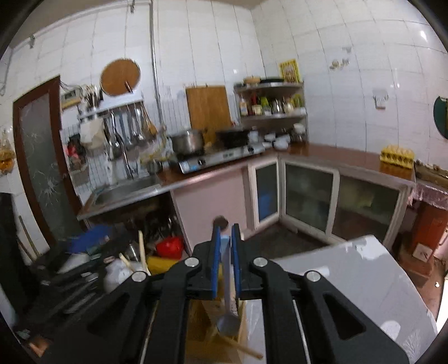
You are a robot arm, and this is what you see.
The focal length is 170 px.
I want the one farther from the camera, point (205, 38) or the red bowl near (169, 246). point (205, 38)
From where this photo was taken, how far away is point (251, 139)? 1.56 m
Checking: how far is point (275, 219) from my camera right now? 1.59 m
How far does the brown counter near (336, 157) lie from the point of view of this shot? 1.08 m
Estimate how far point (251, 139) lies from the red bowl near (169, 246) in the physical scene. 1.16 m
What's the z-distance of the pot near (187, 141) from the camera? 1.17 m
